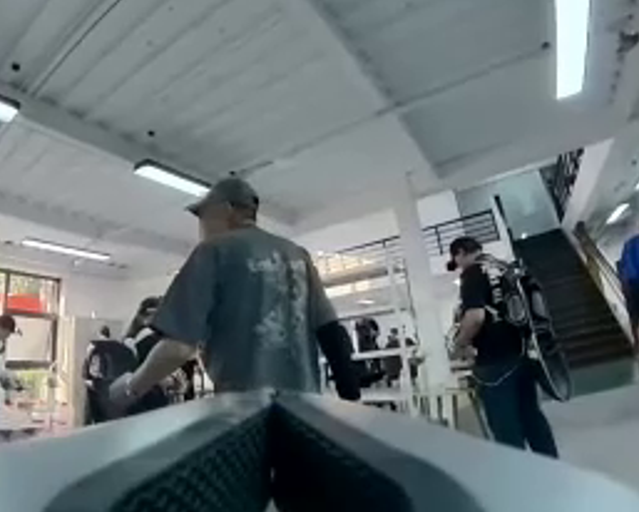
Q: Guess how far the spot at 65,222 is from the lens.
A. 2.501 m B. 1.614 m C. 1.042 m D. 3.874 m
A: D
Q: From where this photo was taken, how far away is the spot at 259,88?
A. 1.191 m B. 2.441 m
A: B
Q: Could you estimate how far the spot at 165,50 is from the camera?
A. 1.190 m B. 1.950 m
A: B
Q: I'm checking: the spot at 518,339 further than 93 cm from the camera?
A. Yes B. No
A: A
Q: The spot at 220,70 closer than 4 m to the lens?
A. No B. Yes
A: B
